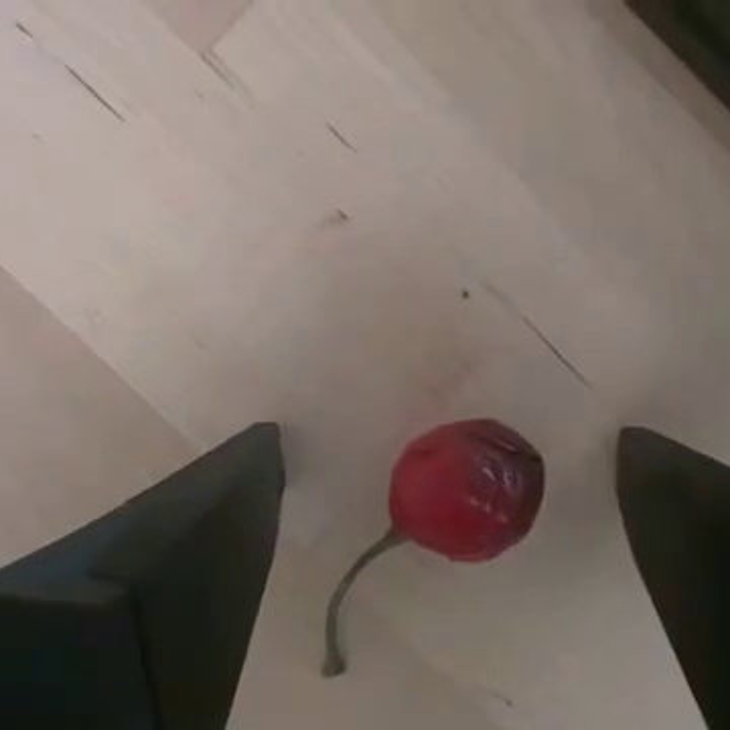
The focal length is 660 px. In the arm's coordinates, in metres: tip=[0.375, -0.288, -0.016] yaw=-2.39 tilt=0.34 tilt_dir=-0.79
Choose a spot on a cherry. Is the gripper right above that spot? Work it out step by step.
Cherry: pixel (465, 489)
Spot straight below the gripper: (455, 479)
Error right in the image ≈ 0.000 m
Error up in the image ≈ 0.001 m
Image right, in the arm's axes = (cos(yaw), sin(yaw)) = (cos(-2.39), sin(-2.39)) = (-0.731, -0.683)
Image up, in the arm's axes = (-sin(yaw), cos(yaw)) = (0.683, -0.731)
Move = error right * image right + error up * image up = 0.000 * (-0.731, -0.683) + 0.001 * (0.683, -0.731) = (0.001, -0.001) m
Goal = tip + move = (0.375, -0.288) + (0.001, -0.001) = (0.376, -0.289) m
Length of the move = sqrt(0.001^2 + (-0.001)^2) = 0.001 m
Lined up (within 0.02 m)? 0.001 < 0.02, so yes
